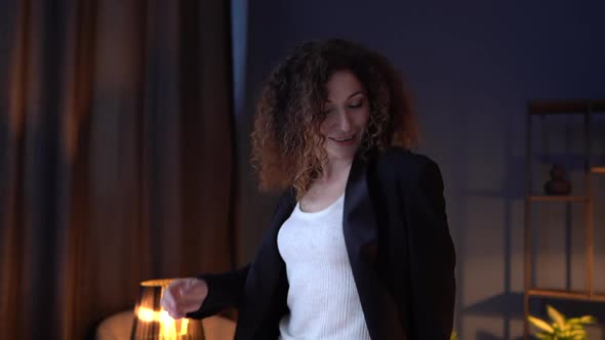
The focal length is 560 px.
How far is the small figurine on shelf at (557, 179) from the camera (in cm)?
247.1
